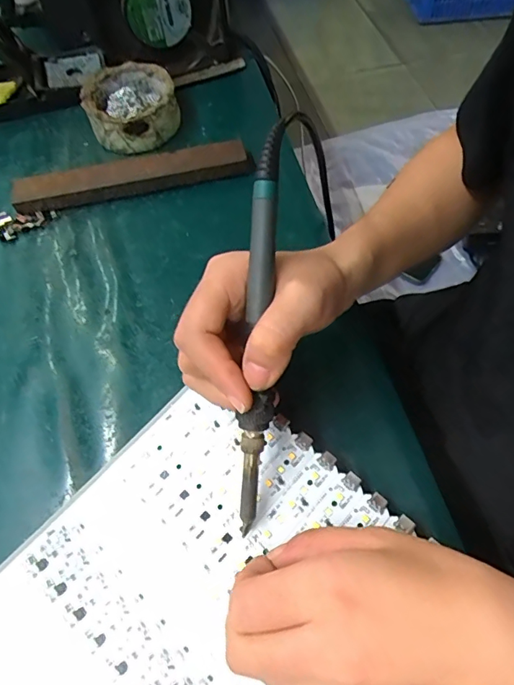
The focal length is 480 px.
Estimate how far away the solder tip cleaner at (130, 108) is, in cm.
45.2
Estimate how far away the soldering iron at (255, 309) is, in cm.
23.8
